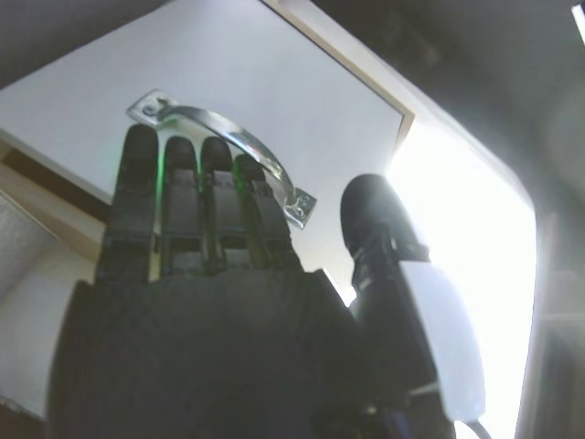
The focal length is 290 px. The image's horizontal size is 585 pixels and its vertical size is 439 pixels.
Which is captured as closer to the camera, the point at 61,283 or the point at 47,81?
the point at 47,81

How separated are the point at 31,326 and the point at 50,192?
219 millimetres

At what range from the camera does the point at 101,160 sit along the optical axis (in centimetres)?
14.6

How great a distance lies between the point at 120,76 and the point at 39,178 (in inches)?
3.31

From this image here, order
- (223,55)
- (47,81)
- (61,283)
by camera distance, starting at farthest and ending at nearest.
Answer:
(61,283)
(223,55)
(47,81)

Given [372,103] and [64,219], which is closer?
[64,219]

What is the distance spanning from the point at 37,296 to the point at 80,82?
0.898 ft

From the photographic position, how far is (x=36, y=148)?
132mm

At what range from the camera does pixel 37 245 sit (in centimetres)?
29.7

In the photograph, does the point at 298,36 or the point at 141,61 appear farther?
the point at 298,36

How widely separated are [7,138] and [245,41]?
20.0 centimetres

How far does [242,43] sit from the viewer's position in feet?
0.825

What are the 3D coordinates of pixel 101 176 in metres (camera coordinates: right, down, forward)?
(-0.097, -0.030, 0.143)

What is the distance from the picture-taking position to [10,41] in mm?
147

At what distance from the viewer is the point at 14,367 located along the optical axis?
0.944 ft

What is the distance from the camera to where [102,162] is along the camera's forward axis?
14.6 cm

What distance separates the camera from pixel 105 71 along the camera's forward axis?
0.170m

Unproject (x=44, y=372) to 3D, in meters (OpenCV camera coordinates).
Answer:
(-0.268, 0.147, 0.296)

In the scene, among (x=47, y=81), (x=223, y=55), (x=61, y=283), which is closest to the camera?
(x=47, y=81)

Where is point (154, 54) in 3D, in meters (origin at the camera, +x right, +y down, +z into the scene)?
(-0.097, -0.126, 0.195)

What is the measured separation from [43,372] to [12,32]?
12.58 inches

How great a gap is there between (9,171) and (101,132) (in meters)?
0.080

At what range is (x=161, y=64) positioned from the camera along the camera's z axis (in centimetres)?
19.5
